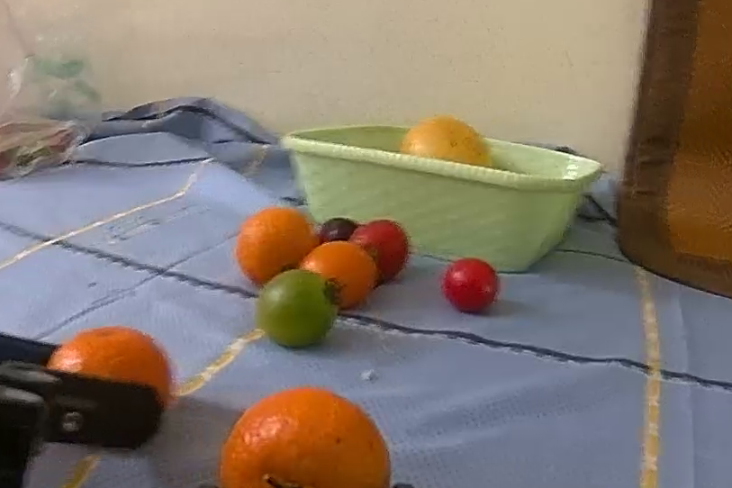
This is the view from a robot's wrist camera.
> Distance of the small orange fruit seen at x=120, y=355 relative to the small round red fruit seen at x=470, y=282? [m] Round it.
0.16
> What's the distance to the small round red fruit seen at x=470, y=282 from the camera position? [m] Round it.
0.29
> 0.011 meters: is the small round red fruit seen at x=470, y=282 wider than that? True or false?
true
